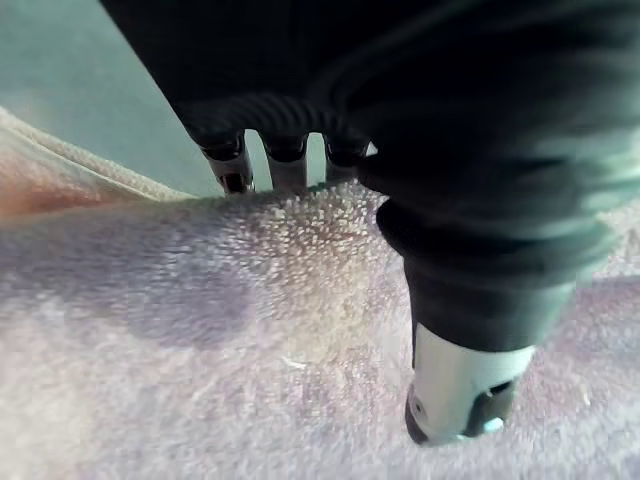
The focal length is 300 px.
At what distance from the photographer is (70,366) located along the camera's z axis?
119 millimetres

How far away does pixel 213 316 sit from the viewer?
12.7cm

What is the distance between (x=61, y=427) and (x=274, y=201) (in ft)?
0.394

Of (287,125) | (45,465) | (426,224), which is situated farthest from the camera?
(45,465)

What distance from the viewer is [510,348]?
0.215 feet

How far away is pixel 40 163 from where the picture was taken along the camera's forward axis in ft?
0.559

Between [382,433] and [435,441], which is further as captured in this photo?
[382,433]

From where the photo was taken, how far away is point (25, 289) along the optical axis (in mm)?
119

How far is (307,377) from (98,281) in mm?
102

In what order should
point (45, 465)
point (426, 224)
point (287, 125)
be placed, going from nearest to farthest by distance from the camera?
1. point (426, 224)
2. point (287, 125)
3. point (45, 465)

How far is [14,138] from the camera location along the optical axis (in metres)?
0.121

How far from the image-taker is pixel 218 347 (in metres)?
0.127

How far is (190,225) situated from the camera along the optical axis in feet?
0.415

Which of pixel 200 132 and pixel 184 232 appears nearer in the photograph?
pixel 200 132

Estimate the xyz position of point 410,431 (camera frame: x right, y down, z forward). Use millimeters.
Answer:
(28, 61, 102)

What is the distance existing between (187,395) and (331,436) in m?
0.062

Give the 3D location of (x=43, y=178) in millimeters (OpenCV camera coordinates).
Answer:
(-163, -41, 172)

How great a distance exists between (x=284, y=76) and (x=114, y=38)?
0.437 ft

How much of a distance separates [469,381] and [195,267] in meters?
0.108

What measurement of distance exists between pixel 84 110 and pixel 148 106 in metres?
0.028

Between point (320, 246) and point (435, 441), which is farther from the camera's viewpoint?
point (320, 246)

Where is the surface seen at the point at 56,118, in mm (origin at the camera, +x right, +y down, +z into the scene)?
(-127, -61, 141)

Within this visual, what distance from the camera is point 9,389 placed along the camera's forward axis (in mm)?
113
